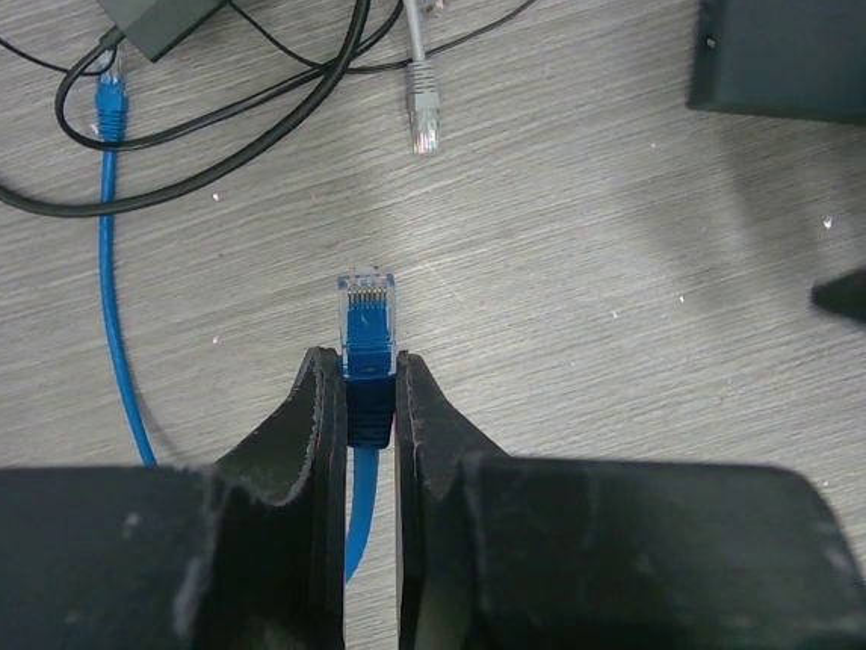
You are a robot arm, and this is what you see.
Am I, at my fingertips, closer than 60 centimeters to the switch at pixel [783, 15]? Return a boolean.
true
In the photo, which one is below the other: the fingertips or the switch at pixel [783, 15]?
the fingertips
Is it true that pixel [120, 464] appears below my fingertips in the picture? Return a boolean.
true
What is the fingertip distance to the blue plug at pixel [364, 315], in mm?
22
